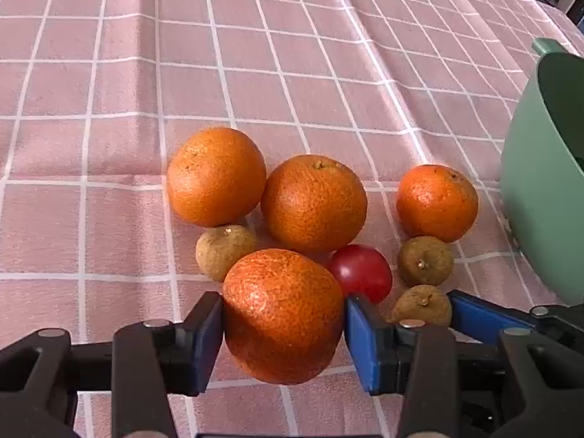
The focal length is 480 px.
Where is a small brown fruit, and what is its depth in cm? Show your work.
Pixel: (220, 247)
Endpoints: (200, 268), (245, 227)
Apparent span = sqrt((245 - 200)^2 + (268 - 227)^2) = 61 px
Physical span ≈ 2.5 cm
Depth = focal length * physical span / apparent span = 480 * 2.5 / 61 = 19.7 cm
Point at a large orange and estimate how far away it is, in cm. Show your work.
Pixel: (285, 303)
Endpoints: (282, 250), (282, 384)
Apparent span = 384 - 250 = 134 px
Physical span ≈ 4.0 cm
Depth = focal length * physical span / apparent span = 480 * 4.0 / 134 = 14.3 cm
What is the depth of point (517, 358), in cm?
8.1
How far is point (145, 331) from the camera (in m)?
0.099
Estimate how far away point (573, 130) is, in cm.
32.5
